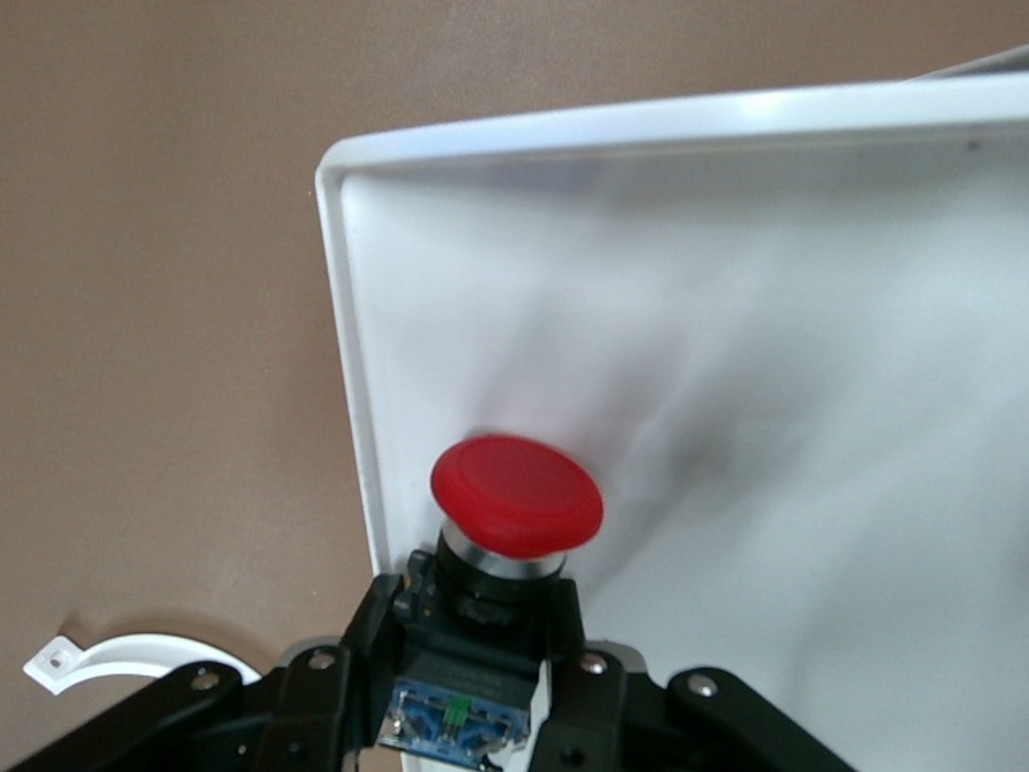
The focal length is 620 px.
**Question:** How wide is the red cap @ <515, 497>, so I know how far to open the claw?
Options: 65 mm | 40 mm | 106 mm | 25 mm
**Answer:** 40 mm

